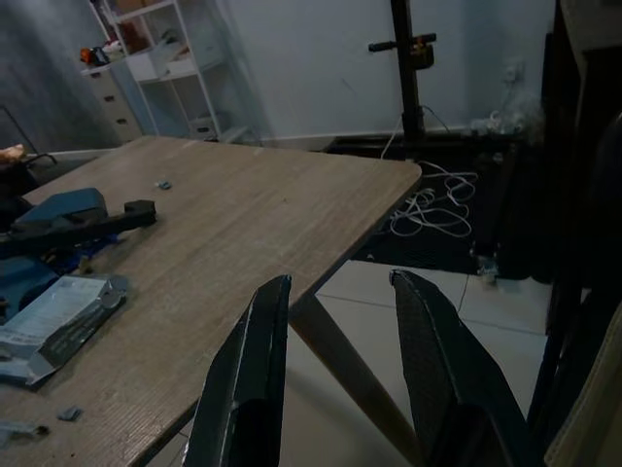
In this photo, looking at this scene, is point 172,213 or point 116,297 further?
point 172,213

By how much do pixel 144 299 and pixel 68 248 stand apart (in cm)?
14.5

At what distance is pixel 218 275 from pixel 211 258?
0.106ft

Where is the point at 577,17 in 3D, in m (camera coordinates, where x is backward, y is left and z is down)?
(-0.759, -0.509, -0.398)

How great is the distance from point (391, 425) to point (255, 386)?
2.121ft

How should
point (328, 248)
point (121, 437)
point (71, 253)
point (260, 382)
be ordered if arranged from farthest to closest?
point (71, 253)
point (328, 248)
point (121, 437)
point (260, 382)

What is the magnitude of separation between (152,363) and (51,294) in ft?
0.50

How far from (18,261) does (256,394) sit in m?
0.43

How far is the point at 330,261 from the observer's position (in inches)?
12.43

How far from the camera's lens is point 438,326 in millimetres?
80

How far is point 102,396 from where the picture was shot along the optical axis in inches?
10.54

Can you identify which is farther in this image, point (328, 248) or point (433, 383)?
point (328, 248)

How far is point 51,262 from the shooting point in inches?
16.46

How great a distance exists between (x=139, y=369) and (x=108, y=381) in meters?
0.02

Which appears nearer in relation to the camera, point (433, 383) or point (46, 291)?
point (433, 383)

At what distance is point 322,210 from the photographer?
1.267 feet

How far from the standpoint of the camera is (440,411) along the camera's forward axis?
0.07 metres

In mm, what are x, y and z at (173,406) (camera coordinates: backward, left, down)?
(-244, 83, 108)

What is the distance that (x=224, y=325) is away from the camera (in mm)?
292

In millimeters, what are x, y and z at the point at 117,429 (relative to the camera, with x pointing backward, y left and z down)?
(-241, 116, 121)

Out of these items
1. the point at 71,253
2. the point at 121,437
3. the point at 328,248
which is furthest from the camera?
the point at 71,253

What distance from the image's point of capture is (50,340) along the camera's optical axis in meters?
0.30

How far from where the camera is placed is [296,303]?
291mm
